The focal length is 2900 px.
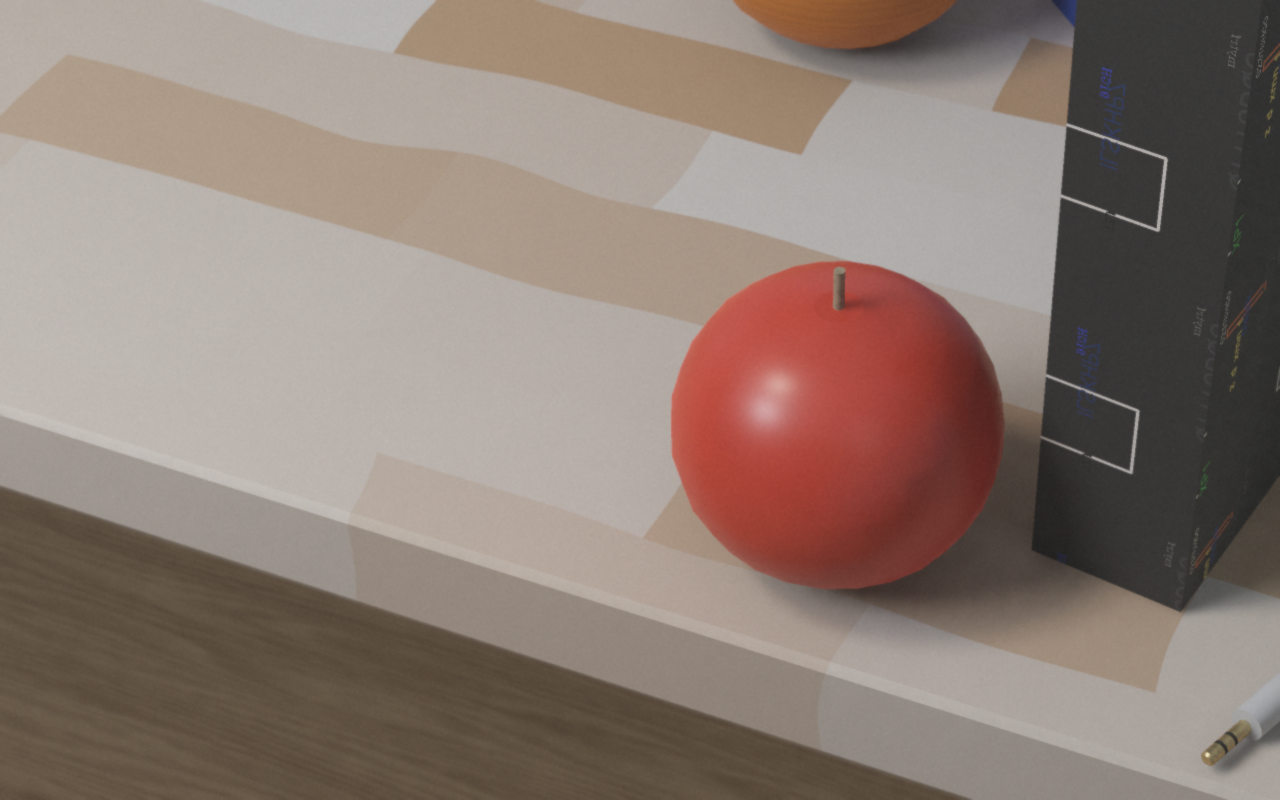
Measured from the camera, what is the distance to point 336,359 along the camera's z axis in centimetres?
72.9

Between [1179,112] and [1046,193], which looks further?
[1046,193]

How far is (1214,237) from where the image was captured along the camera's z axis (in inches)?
23.00

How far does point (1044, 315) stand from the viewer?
73.3 centimetres

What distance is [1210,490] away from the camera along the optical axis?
0.637 meters

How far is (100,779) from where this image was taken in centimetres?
169.7

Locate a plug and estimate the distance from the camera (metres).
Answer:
(1248,721), 0.622 metres

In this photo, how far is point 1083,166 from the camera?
593 mm

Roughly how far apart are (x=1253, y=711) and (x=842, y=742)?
9.4 centimetres

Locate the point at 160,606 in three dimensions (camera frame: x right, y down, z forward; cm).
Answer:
(-29.8, 12.8, 180.2)

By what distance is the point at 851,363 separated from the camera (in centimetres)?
62.0

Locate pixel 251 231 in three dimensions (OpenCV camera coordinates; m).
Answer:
(-0.103, -0.045, 0.769)

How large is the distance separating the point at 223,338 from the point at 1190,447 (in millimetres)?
253

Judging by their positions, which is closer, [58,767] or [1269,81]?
[1269,81]

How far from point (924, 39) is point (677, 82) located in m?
0.073

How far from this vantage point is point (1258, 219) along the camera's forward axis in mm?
594
